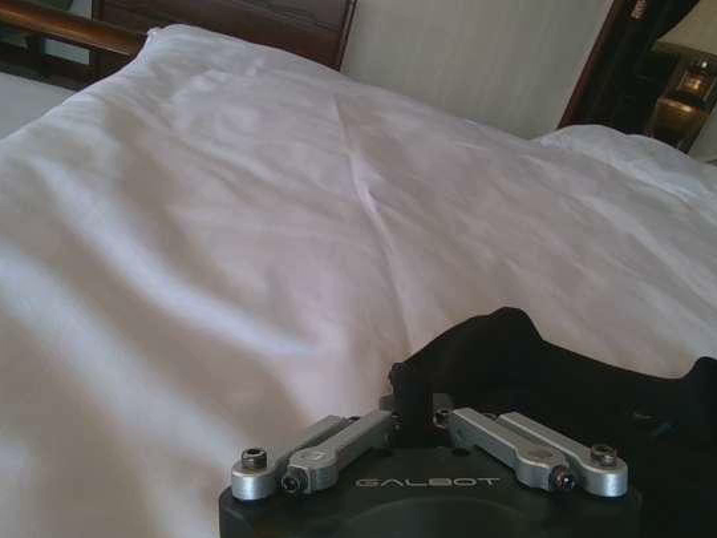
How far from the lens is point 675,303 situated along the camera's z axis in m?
0.479

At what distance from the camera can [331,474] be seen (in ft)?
0.416

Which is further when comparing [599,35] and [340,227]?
[599,35]

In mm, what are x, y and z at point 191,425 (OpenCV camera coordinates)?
(-63, 59, 198)

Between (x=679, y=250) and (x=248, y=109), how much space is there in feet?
1.840

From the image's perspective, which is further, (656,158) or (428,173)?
(656,158)

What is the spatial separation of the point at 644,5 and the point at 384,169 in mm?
3311

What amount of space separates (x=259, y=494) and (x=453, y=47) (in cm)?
340.8

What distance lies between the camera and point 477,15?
3.107 metres

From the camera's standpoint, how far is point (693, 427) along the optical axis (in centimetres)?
29.8

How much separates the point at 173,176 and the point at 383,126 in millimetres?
451

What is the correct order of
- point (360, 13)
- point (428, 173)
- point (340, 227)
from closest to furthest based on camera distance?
point (340, 227) → point (428, 173) → point (360, 13)

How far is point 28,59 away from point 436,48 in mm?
2181

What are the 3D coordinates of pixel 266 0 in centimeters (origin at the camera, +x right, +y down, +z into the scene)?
(-43.1, -126.0, 250.8)

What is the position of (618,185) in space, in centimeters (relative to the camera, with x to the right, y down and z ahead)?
(48.0, -15.5, 94.7)

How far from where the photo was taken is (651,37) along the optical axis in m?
3.081

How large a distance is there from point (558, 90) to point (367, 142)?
3.180 meters

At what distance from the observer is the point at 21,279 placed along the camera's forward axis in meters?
0.247

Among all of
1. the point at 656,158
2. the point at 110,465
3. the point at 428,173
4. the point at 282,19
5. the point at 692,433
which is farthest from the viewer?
the point at 282,19

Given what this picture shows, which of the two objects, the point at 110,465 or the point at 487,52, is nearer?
the point at 110,465

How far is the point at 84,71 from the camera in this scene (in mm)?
2766

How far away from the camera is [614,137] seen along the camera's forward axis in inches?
55.75

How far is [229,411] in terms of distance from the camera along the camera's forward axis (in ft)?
0.694
